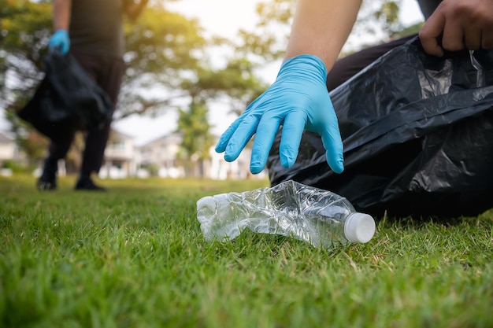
> How far should the jaws open to grab the crushed plastic bottle (millimeters)? Roughly is fine. Just the number.
58
> Estimate how far the crushed plastic bottle @ <285, 215> lies from the plastic bottle cap @ <359, 227> in the physical scene. (Unit: millimeters) Roughly is fine. Just the number.
99
> How far back from the lens is the plastic bottle cap (millimeters)? Roughly is fine. Just the number.
444
> What is the maximum extent of the crushed plastic bottle (millimeters)? Roughly is fine. Just the number.
190
> What distance separates the crushed plastic bottle from the camera (millimeters)? Roughly is fine. Just the number.
520
> To grasp the plastic bottle cap, what opening width is needed (millimeters)? Roughly is fine. Just the number.
29
